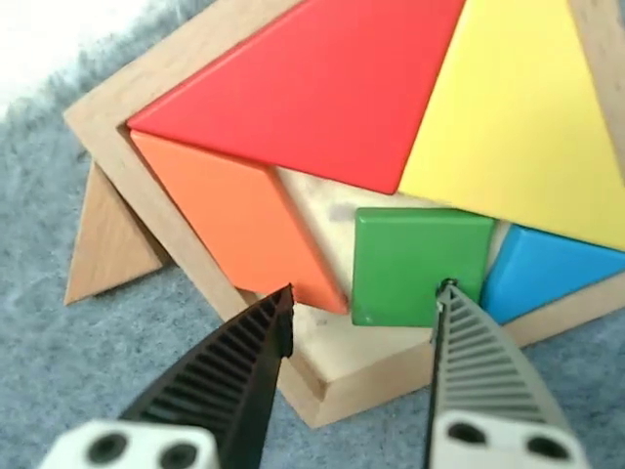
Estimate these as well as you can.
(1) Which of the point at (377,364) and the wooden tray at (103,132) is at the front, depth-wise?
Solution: Should be the wooden tray at (103,132).
